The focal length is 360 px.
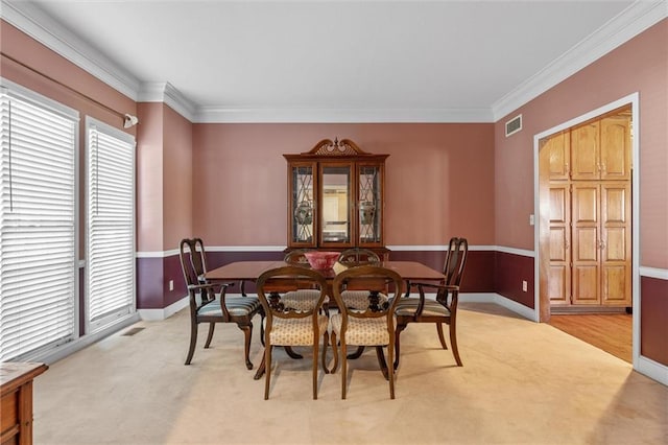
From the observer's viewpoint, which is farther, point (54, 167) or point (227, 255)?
point (227, 255)

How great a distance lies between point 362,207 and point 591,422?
2.94 m

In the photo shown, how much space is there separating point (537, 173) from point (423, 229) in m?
1.51

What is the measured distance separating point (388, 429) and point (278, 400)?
0.70m

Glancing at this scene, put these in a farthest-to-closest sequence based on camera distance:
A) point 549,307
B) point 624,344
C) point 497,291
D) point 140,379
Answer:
point 497,291 → point 549,307 → point 624,344 → point 140,379

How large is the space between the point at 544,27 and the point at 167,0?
2.81 meters

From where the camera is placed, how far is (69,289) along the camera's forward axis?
9.75 ft

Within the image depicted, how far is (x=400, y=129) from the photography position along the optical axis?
4.84 meters

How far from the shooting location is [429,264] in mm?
4824

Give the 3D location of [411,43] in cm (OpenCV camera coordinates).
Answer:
(66, -151, 302)

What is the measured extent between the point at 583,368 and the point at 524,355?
40 centimetres

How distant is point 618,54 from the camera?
9.17 feet

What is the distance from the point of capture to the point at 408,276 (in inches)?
99.0

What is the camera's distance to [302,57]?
329 centimetres

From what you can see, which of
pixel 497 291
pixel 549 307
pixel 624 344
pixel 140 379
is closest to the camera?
pixel 140 379

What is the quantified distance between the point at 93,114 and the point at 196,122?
1.62 meters

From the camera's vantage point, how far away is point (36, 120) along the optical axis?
2637mm

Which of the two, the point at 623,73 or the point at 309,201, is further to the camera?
the point at 309,201

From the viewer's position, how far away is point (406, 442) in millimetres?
1777

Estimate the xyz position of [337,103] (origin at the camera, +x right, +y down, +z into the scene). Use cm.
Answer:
(5, -153, 461)

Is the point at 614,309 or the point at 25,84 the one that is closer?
the point at 25,84

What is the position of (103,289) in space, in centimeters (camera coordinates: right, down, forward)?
(-220, 64, 342)

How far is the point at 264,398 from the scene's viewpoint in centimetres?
220
